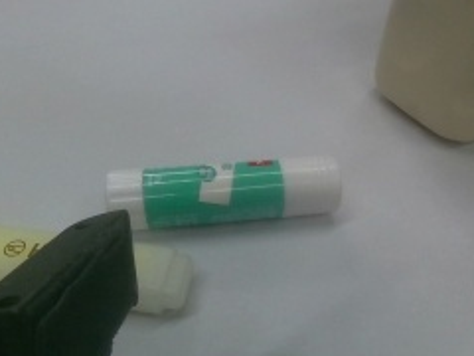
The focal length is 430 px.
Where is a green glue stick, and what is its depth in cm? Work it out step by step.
Position in the image: (200, 194)
Edges: (107, 201), (339, 184)
Span in pixels = √((339 − 107)² + (201 − 184)²) = 233 px
Real span ≈ 9.5 cm
Distance = focal length × real span / span in pixels = 430 × 9.5 / 233 = 17.5 cm
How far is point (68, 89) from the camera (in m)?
0.25
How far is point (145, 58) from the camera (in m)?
0.28
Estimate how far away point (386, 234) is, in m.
0.20
